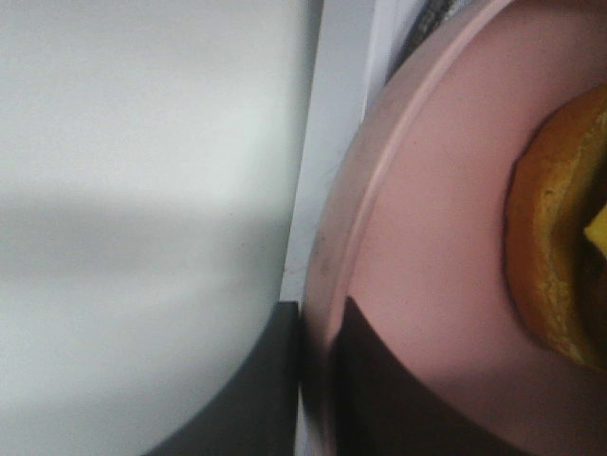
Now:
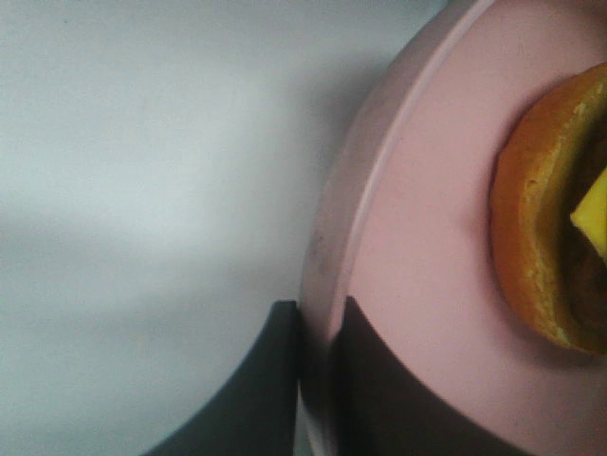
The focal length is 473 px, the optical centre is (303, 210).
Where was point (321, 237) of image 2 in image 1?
moved
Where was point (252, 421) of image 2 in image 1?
on the gripper
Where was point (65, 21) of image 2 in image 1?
out of view
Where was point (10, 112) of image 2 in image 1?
out of view
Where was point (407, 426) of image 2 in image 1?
on the gripper
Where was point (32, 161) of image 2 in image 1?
out of view
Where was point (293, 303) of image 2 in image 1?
on the gripper
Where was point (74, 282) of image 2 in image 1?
out of view
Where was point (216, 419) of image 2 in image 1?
on the gripper
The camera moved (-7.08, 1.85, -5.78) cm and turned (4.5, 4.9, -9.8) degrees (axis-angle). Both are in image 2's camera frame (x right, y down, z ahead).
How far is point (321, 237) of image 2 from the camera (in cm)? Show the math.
Match in image 1: it moved, so can't triangulate
Depth by eye ≈ 10.4 cm
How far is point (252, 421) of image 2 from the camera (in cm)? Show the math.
Match in image 1: it moves with the camera, so can't triangulate
Depth by eye ≈ 6.8 cm
